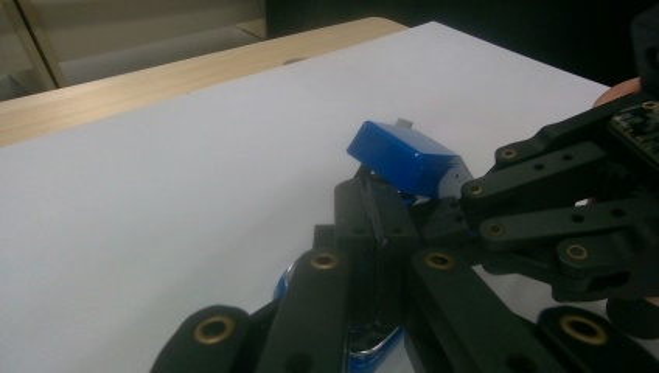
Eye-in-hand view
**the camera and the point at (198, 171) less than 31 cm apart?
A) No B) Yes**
B

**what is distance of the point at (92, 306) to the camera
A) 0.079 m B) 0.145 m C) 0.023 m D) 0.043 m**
B

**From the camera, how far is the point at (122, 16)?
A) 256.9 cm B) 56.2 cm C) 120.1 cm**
C

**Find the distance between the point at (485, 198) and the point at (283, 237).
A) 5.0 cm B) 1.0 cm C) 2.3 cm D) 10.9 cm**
D

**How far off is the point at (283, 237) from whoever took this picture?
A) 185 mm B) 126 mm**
A

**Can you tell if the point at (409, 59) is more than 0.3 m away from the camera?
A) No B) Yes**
B

